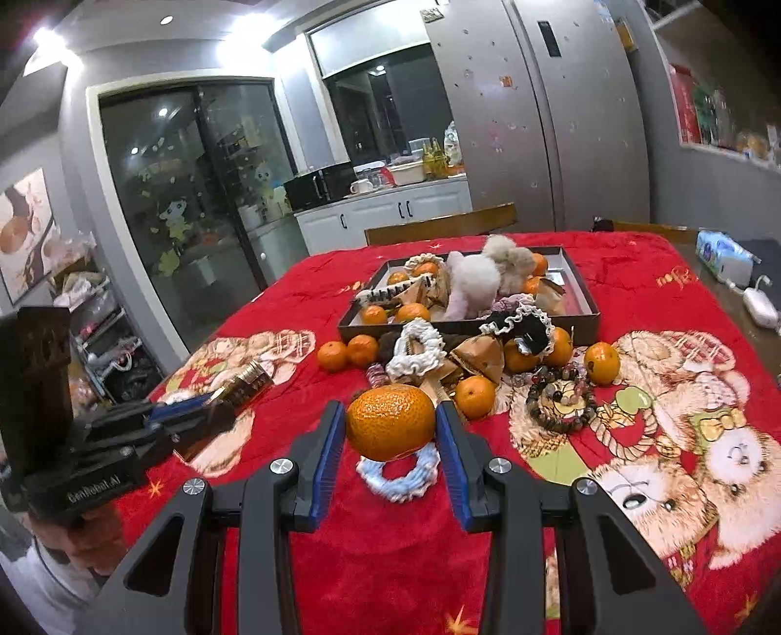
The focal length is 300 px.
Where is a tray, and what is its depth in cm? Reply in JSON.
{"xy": [581, 320], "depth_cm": 26.9}
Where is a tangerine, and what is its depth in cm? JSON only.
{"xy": [391, 419], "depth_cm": 10.9}
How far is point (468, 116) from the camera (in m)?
1.033
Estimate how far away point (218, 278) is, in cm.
169.7
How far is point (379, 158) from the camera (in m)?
2.088
